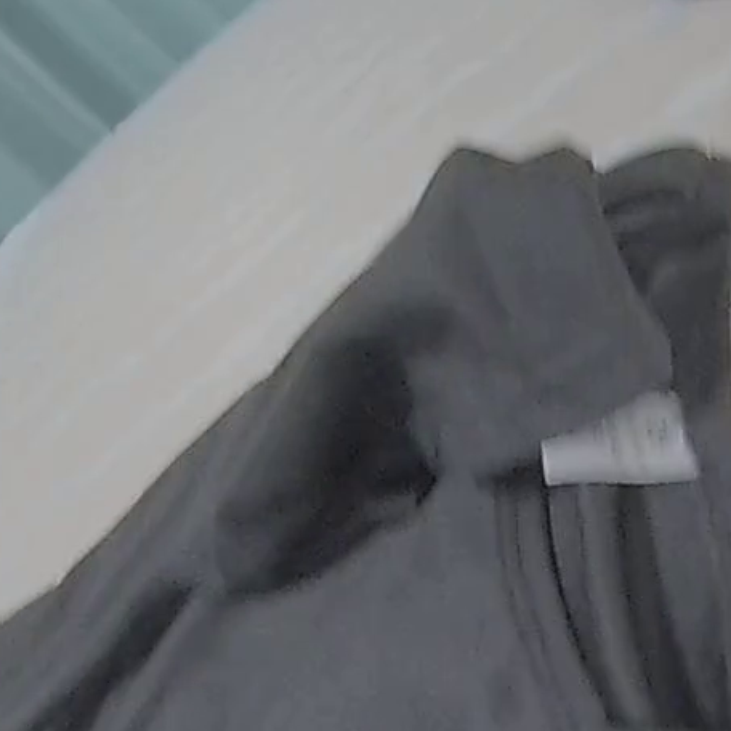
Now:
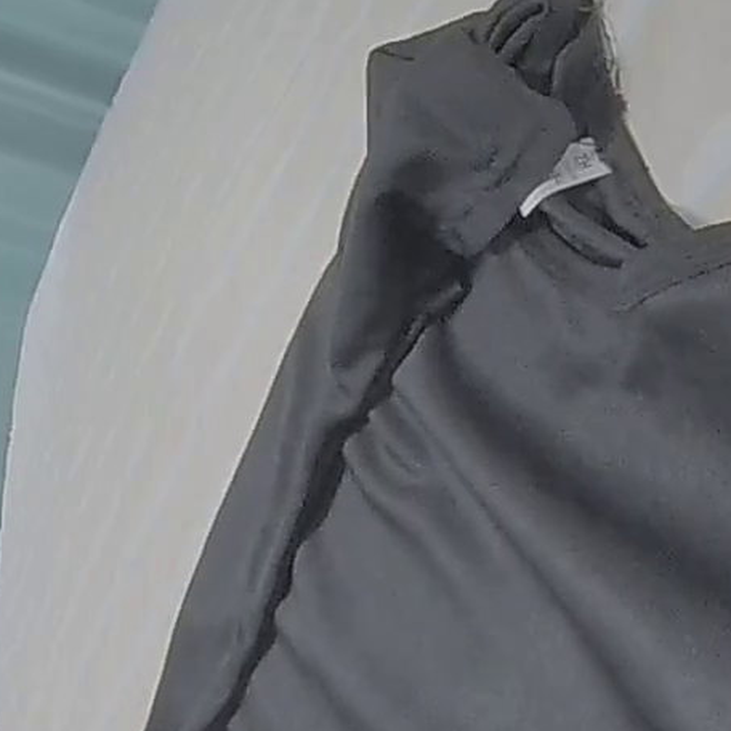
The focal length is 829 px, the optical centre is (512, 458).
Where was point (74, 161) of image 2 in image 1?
[53, 168]
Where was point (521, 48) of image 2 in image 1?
[636, 231]
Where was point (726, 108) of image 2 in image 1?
out of view
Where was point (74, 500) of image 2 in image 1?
out of view
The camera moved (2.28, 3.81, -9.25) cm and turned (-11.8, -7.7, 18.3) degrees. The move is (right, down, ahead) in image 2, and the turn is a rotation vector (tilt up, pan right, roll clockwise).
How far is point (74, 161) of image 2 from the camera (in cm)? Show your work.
Match in image 1: (53, 168)
Lens distortion: too large to triangulate
Depth by eye ≈ 154.5 cm
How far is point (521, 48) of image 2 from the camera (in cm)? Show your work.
Match in image 1: (636, 231)
Lens distortion: too large to triangulate
Depth by eye ≈ 26.6 cm
